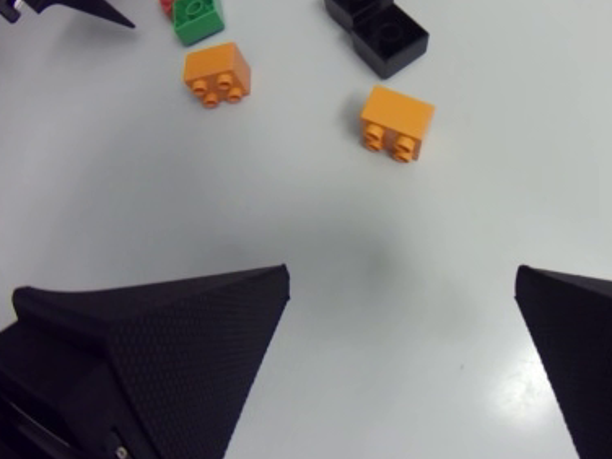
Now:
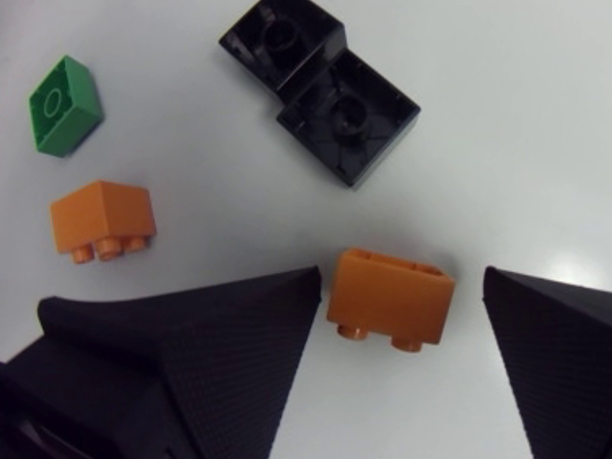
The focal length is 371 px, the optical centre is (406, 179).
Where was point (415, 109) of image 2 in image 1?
[426, 34]
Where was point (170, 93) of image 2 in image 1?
[278, 21]
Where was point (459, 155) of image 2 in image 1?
[450, 74]
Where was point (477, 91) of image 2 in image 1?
[466, 44]
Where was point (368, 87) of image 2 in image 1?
[402, 22]
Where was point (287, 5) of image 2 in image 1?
out of view
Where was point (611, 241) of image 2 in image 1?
[550, 143]
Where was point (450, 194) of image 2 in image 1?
[441, 93]
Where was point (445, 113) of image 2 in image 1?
[444, 51]
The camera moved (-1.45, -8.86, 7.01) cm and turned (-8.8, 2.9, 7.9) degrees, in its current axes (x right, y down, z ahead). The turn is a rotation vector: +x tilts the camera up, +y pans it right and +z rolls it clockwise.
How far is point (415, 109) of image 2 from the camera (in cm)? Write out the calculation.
Same point in image 1: (426, 34)
Lens distortion: too large to triangulate
Estimated depth ≈ 10.9 cm
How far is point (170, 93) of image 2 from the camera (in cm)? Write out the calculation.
Same point in image 1: (278, 21)
Lens distortion: too large to triangulate
Estimated depth ≈ 12.7 cm
